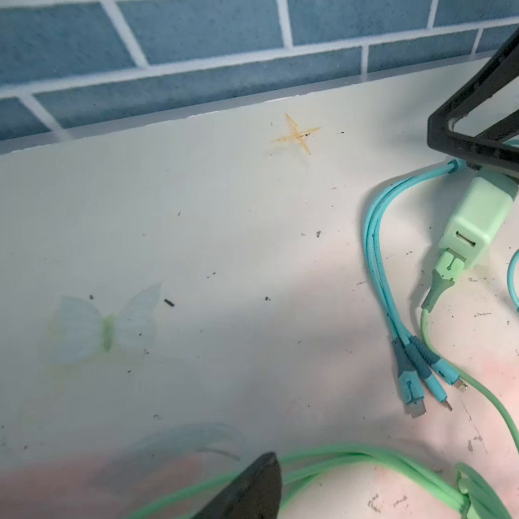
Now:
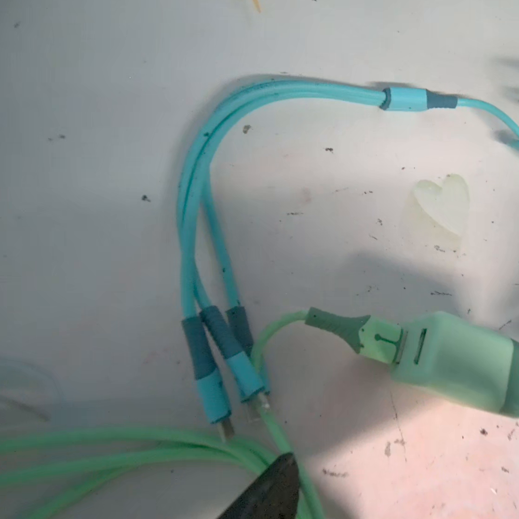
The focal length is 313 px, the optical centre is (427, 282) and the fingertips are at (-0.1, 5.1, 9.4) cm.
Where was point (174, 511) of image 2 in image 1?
[318, 500]
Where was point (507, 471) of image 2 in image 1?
out of view
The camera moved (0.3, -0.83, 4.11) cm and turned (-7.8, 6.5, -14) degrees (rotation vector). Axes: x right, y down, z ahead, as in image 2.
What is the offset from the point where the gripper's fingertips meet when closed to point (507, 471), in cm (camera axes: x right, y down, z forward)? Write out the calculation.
In image 1: out of view, so can't triangulate
Depth by eye ≈ 15.2 cm
Right of the camera ≈ 3.9 cm
Down from the camera ≈ 8.5 cm
From the fingertips = (right, down, depth) − fingertips = (3.9, 8.5, 15.2) − (-0.1, 5.1, 9.4) = (4.0, 3.4, 5.8) cm
Between the fingers? no
